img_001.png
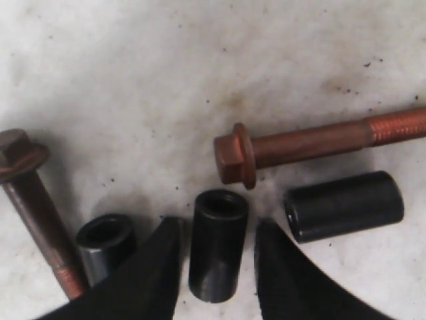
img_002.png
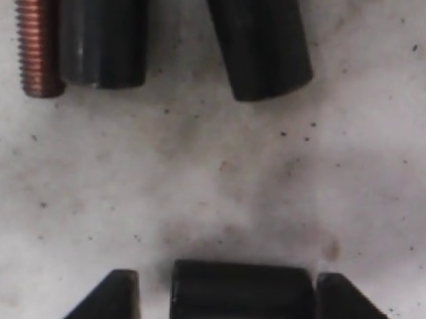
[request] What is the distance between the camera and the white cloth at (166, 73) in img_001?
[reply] about 3.8 inches
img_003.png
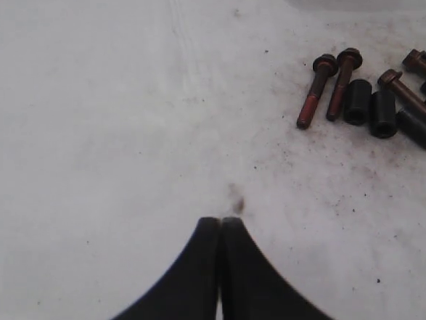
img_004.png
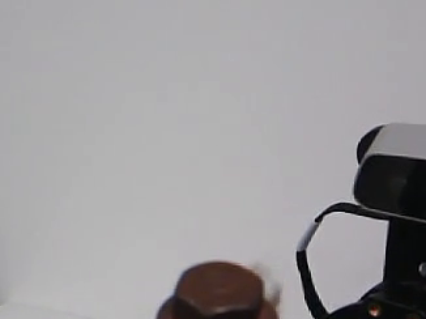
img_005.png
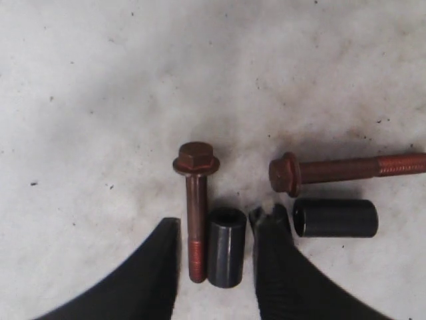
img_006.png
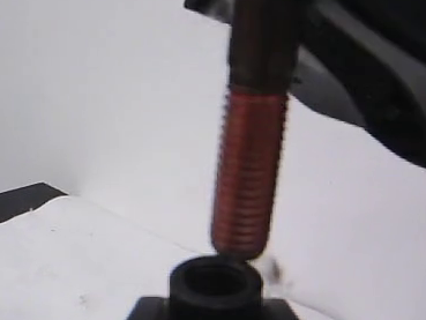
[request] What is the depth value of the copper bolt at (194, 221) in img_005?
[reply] about 5.7 inches
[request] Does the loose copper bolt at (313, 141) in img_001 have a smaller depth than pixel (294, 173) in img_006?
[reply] yes
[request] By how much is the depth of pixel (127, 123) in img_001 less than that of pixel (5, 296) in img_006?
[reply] 20.2 inches
